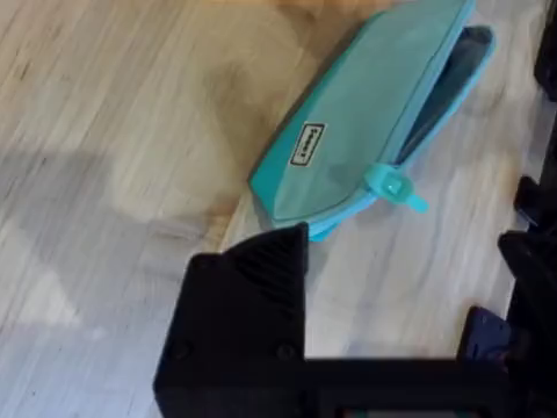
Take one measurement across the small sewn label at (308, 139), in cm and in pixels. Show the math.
Actual span ≈ 3.1 cm
Edges: (299, 165), (315, 123)
Span in the image = √((315 − 299)² + (165 − 123)²) = 45 px
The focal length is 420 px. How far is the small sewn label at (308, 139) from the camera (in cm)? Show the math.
Depth = focal length × actual span / span in the image = 420 × 3.1 / 45 = 28.9 cm
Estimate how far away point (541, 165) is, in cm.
55.4
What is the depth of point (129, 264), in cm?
26.4
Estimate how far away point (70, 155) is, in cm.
24.7
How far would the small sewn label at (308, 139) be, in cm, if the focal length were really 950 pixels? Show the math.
Depth = focal length × actual span / span in the image = 950 × 3.1 / 45 = 65.4 cm
